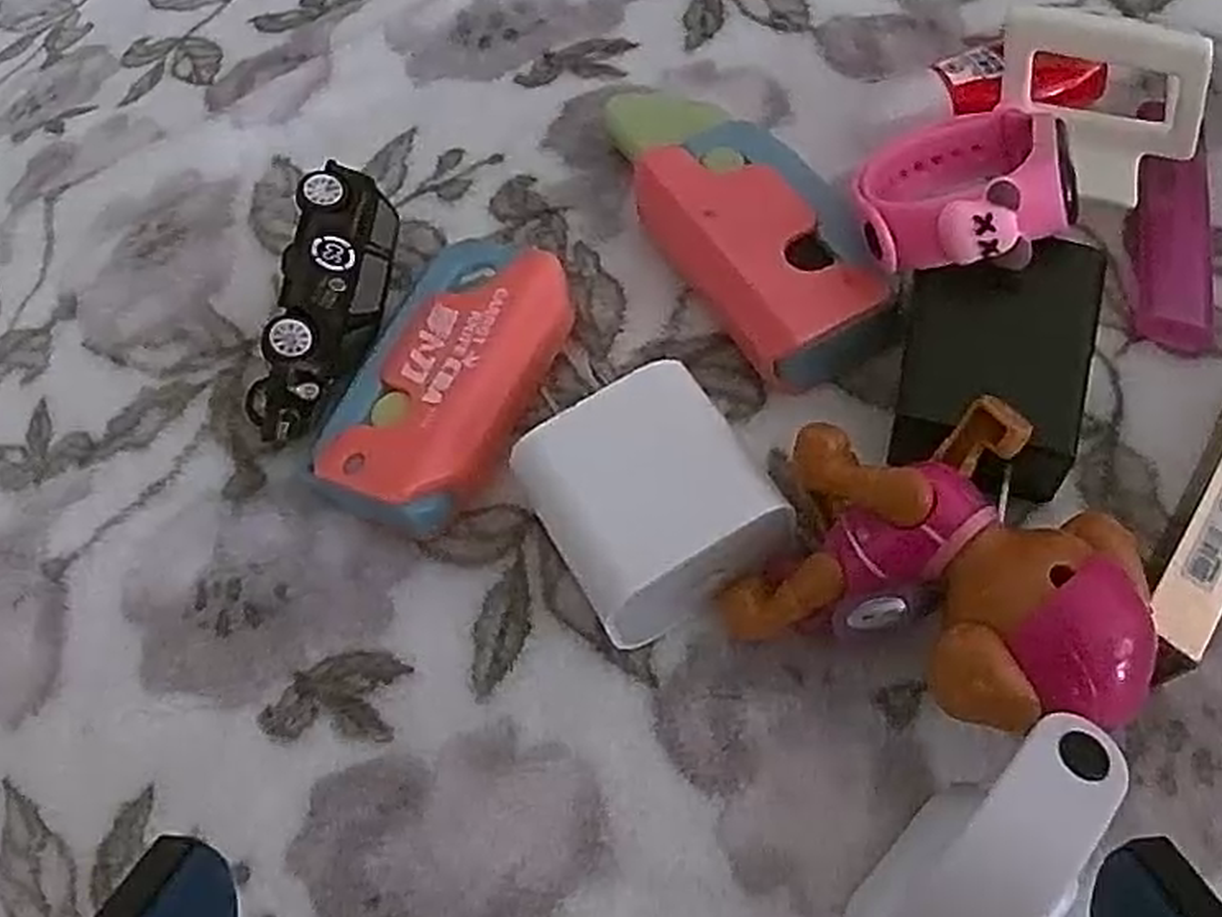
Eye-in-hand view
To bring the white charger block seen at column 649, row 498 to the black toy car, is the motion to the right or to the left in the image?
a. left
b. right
a
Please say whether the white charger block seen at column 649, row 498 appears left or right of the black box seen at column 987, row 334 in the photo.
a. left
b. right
a
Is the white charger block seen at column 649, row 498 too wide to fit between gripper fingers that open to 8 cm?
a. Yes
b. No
b
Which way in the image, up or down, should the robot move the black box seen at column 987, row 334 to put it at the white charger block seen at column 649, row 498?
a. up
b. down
b
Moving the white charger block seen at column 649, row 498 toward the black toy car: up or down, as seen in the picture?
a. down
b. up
b
